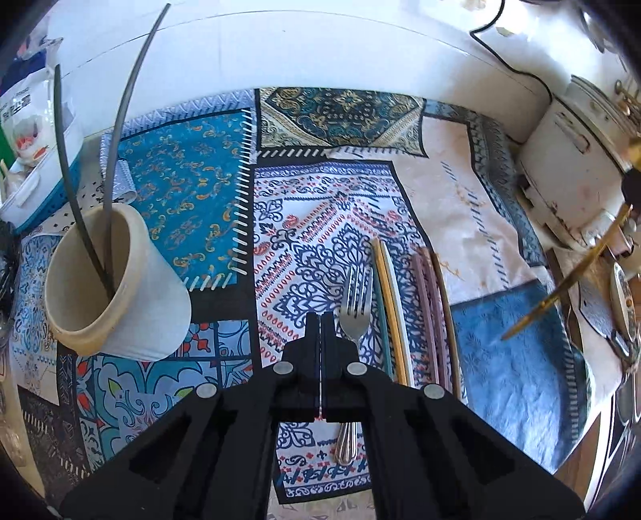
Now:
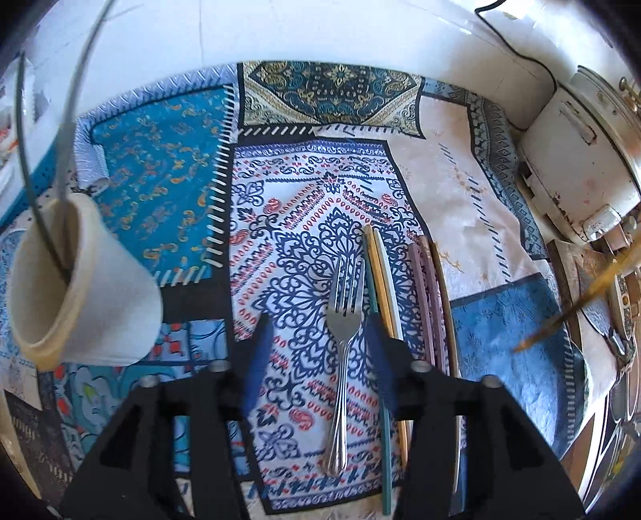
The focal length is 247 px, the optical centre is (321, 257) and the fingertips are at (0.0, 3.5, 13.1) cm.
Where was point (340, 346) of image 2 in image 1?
[352, 344]
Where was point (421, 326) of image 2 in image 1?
[423, 327]
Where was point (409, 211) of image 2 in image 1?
[412, 226]
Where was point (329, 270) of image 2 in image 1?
[341, 277]
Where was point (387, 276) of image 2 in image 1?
[393, 283]
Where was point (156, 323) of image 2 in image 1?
[186, 322]
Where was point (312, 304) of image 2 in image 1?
[327, 307]
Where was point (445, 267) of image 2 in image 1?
[445, 275]
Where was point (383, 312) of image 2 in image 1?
[390, 314]
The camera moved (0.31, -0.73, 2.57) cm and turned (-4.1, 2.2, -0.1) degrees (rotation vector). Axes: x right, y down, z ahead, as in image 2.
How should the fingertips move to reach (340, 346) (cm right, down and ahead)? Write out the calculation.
Match in image 1: (352, 344)
Lens distortion: small
With the camera's turn undone = (352, 344) rotated by (4.1, -2.2, 0.1) degrees = (342, 324)
Disparity in y = 324 - 346 = -22 px
Pixels from centre = 324 - 257 = 67 px
Depth = (focal length × move down - pixels from centre × move ahead) / disparity = (247 × (-0.73) - 67 × 2.57) / (-22) = (-180.31 - 172.19) / (-22) = -352.5 / (-22) = 16.0 cm
Right of the camera ≈ 1.3 cm
Down from the camera ≈ 6.0 cm
From the fingertips = (right, down, depth) - fingertips = (1.3, 6.0, 16.0) - (0.0, 3.5, 13.1) = (1.3, 2.5, 2.9) cm
Would the fingertips close on that exact spot? no
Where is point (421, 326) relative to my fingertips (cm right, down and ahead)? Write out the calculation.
Match in image 1: (423, 327)
Lens distortion: small
With the camera's turn undone = (423, 327) rotated by (4.1, -2.2, 0.1) degrees = (410, 308)
Disparity in y = 308 - 326 = -18 px
Pixels from centre = 308 - 257 = 51 px
Depth = (focal length × move down - pixels from centre × move ahead) / disparity = (247 × (-0.73) - 51 × 2.57) / (-18) = (-180.31 - 131.07) / (-18) = -311.38 / (-18) = 17.3 cm
Right of the camera ≈ 7.7 cm
Down from the camera ≈ 5.3 cm
From the fingertips = (right, down, depth) - fingertips = (7.7, 5.3, 17.3) - (0.0, 3.5, 13.1) = (7.7, 1.8, 4.2) cm
Would the fingertips close on that exact spot? no
